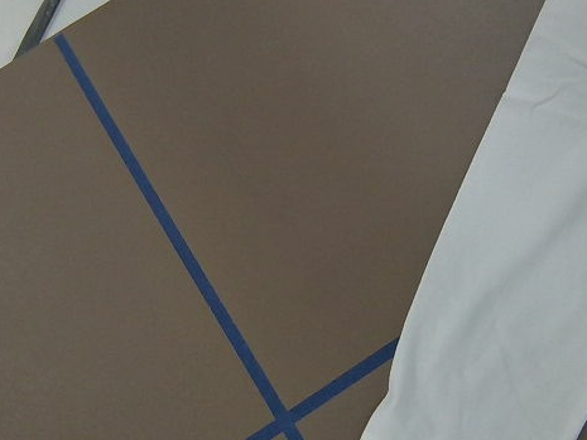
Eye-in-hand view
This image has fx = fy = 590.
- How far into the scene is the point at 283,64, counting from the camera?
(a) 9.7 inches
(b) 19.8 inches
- (b) 19.8 inches
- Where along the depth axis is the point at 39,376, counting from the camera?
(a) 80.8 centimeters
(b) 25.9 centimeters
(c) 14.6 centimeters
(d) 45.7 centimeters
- (d) 45.7 centimeters
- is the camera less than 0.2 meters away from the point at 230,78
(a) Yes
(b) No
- (b) No
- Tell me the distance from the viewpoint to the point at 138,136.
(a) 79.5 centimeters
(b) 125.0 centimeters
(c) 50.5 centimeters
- (c) 50.5 centimeters
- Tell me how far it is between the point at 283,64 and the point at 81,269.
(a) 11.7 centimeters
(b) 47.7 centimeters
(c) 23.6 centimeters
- (c) 23.6 centimeters
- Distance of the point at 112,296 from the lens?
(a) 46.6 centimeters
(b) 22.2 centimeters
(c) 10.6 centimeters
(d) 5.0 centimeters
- (a) 46.6 centimeters
